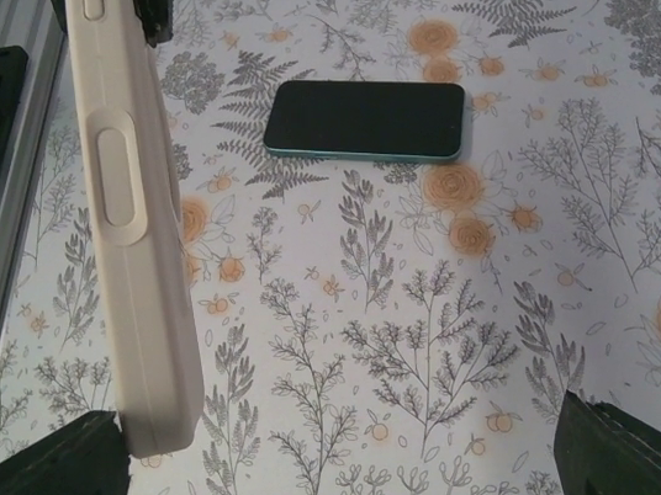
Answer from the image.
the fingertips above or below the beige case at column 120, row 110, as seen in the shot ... below
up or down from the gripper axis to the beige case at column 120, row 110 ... up
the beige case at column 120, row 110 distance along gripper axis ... 2.9 cm
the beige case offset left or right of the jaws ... left: 4.5 cm
